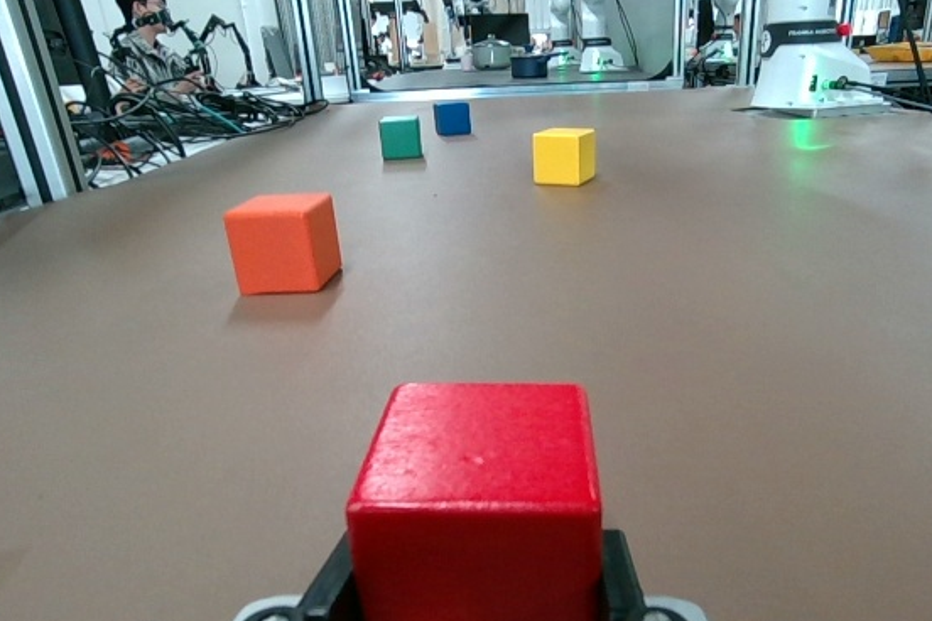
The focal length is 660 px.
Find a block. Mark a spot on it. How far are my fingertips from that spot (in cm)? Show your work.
Where the fingertips would meet: at (482, 563), depth ≈ 16.4 cm
Block: at (475, 502), depth ≈ 12.4 cm
Ahead = object depth − fingertip depth = 12.4 − 16.4 = -4.0 cm
Right of the fingertips ≈ 0.1 cm
Down from the fingertips ≈ -2.7 cm
Distance = √(ahead² + right² + down²) = √((-4.0)² + 0.1² + (-2.7)²) = 4.8 cm
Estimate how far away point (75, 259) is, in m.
0.475
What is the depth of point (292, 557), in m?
0.182
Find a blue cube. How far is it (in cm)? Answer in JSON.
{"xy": [453, 113], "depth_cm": 105.9}
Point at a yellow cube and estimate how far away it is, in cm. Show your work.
Position in the image: (564, 152)
Edge pixels: (534, 156), (595, 156)
Size in the image = 595 − 534 = 61 px
Real size ≈ 6.0 cm
Distance from the camera = focal length × real size / size in the image = 660 × 6.0 / 61 = 64.9 cm
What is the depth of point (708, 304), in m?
0.342
